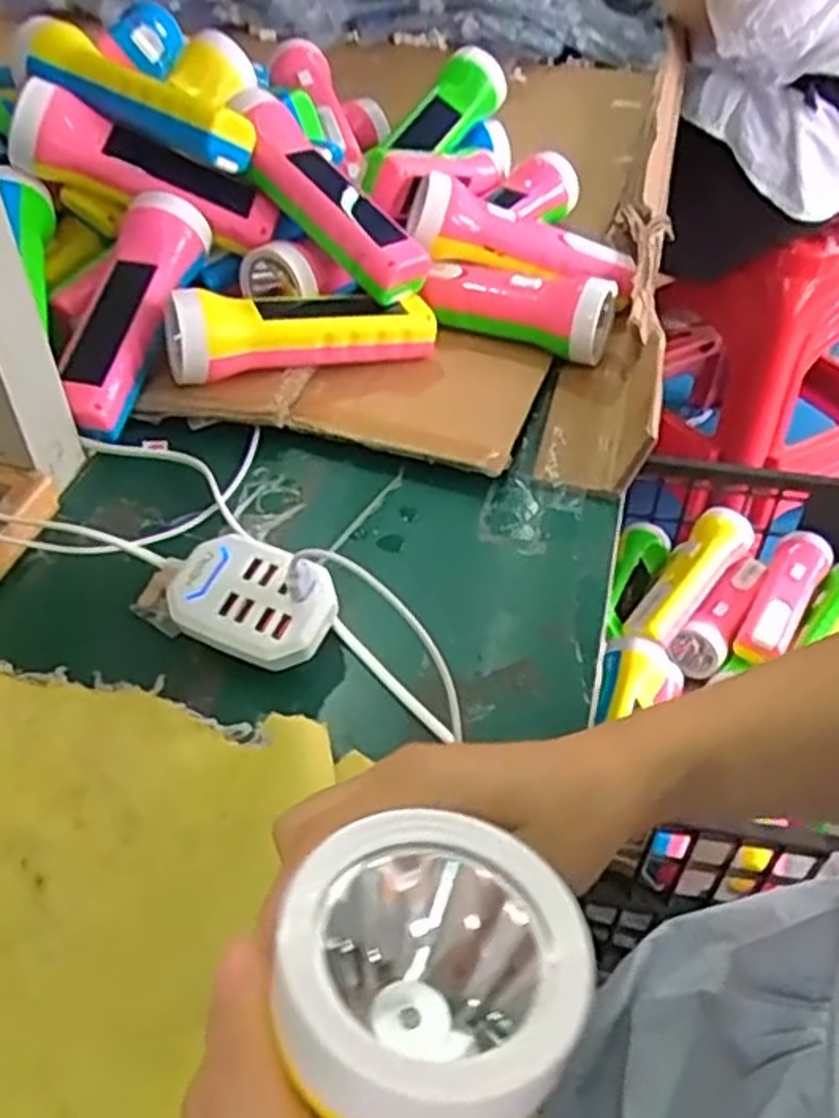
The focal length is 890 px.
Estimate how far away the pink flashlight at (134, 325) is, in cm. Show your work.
Edge pixels: (185, 200), (75, 423)
Real size ≈ 14.8 cm
Apparent size = √((185 − 75)² + (423 − 200)²) = 249 px
Depth = focal length × real size ÷ apparent size = 890 × 14.8 ÷ 249 = 52.9 cm
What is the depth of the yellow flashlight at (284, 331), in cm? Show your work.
Edge pixels: (165, 336), (437, 336)
Real size ≈ 16.6 cm
Apparent size = 437 − 165 = 272 px
Depth = focal length × real size ÷ apparent size = 890 × 16.6 ÷ 272 = 54.3 cm
